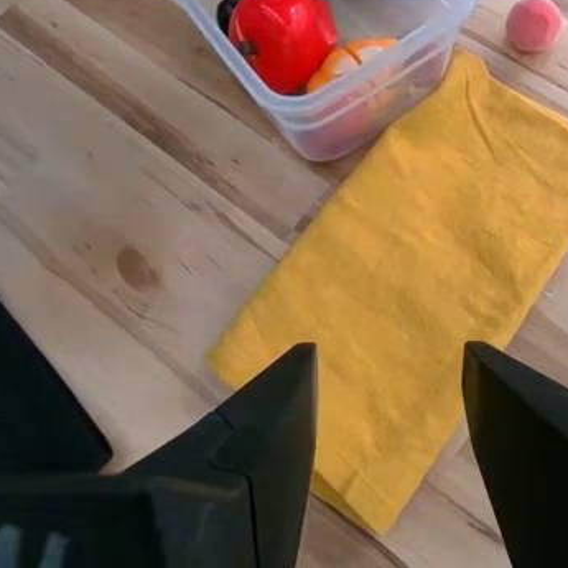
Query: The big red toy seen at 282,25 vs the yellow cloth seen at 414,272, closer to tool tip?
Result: That would be the yellow cloth.
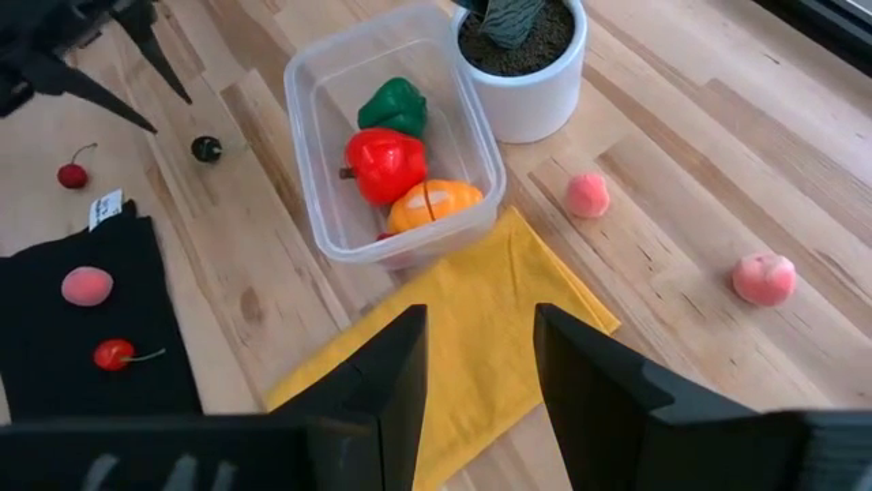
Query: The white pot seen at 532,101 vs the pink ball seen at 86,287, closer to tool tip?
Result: That would be the white pot.
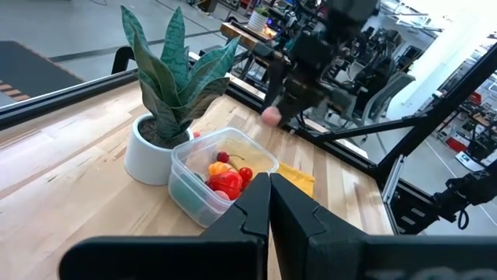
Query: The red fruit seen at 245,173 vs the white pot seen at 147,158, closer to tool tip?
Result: That would be the white pot.
